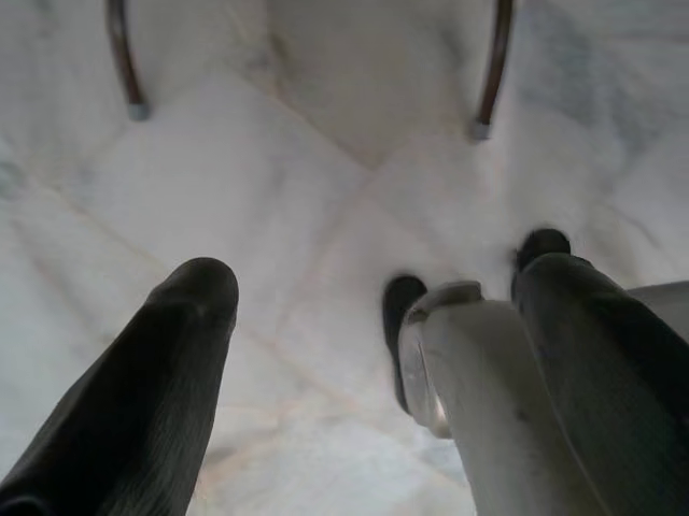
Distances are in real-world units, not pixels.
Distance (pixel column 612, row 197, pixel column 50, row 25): 77.9cm
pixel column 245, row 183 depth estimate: 59.0cm
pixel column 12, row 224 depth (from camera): 59.9cm
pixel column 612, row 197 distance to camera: 58.3cm
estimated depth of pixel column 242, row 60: 58.2cm
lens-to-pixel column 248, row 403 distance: 61.3cm
